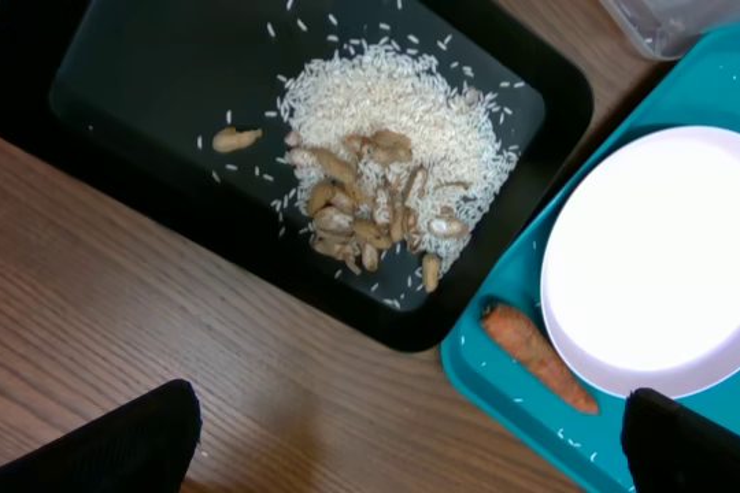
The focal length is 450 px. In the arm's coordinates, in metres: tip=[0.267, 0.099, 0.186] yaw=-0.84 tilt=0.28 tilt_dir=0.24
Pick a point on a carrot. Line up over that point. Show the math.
Carrot: pixel (513, 330)
Going straight down, the gripper lands at: (372, 239)
Error right in the image ≈ 0.087 m
Error up in the image ≈ -0.056 m
Image right, in the arm's axes = (cos(yaw), sin(yaw)) = (cos(-0.84), sin(-0.84)) = (0.667, -0.745)
Image up, in the arm's axes = (-sin(yaw), cos(yaw)) = (0.745, 0.667)
Move = error right · image right + error up · image up = 0.087 · (0.667, -0.745) + (-0.056) · (0.745, 0.667) = (0.016, -0.102) m
New position = tip + move = (0.267, 0.099) + (0.016, -0.102) = (0.283, -0.003) m
Distance to move = √(0.016² + (-0.102)²) = 0.103 m
Lined up to begin with (within 0.02 m)? 0.103 ≥ 0.02, so no
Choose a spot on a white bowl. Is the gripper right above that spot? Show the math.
White bowl: pixel (674, 266)
Going straight down, the gripper lands at: (372, 239)
Error right in the image ≈ 0.210 m
Error up in the image ≈ -0.025 m
Image right, in the arm's axes = (cos(yaw), sin(yaw)) = (cos(-0.84), sin(-0.84)) = (0.667, -0.745)
Image up, in the arm's axes = (-sin(yaw), cos(yaw)) = (0.745, 0.667)
Move = error right · image right + error up · image up = 0.210 · (0.667, -0.745) + (-0.025) · (0.745, 0.667) = (0.121, -0.173) m
New position = tip + move = (0.267, 0.099) + (0.121, -0.173) = (0.388, -0.074) m
Distance to move = √(0.121² + (-0.173)²) = 0.211 m
Lined up (within 0.02 m)? 0.211 ≥ 0.02, so no
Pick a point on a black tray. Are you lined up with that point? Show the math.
Black tray: pixel (134, 103)
Going straight down, the gripper lands at: (372, 239)
Error right in the image ≈ -0.131 m
Error up in the image ≈ 0.079 m
Image right, in the arm's axes = (cos(yaw), sin(yaw)) = (cos(-0.84), sin(-0.84)) = (0.667, -0.745)
Image up, in the arm's axes = (-sin(yaw), cos(yaw)) = (0.745, 0.667)
Move = error right · image right + error up · image up = -0.131 · (0.667, -0.745) + 0.079 · (0.745, 0.667) = (-0.029, 0.150) m
New position = tip + move = (0.267, 0.099) + (-0.029, 0.150) = (0.238, 0.249) m
Distance to move = √((-0.029)² + 0.150²) = 0.153 m
Lined up (within 0.02 m)? 0.153 ≥ 0.02, so no
